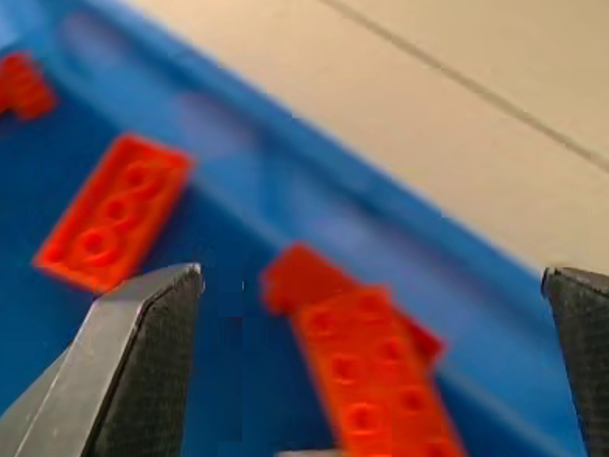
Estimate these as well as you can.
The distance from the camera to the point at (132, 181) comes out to 9 inches.
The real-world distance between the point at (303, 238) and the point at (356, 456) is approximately 3 inches.
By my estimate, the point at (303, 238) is 8 inches from the camera.
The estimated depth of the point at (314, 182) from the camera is 7 inches.
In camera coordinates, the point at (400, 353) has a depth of 7 inches.
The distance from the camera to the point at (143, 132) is 10 inches.
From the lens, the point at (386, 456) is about 6 inches away.
